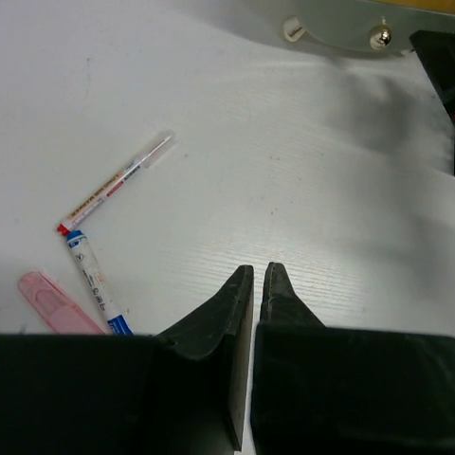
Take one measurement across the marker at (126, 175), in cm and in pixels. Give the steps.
Real span ~ 13.4 cm
Edges: (61, 233), (174, 134)
Span in the image = sqrt((174 - 61)**2 + (233 - 134)**2) = 150 px
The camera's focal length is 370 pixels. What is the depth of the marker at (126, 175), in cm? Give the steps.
Distance from the camera = focal length * real span / span in the image = 370 * 13.4 / 150 = 33.1 cm
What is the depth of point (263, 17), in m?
0.403
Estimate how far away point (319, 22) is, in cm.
37.0
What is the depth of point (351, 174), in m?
0.411
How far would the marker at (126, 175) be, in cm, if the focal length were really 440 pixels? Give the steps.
Distance from the camera = focal length * real span / span in the image = 440 * 13.4 / 150 = 39.3 cm
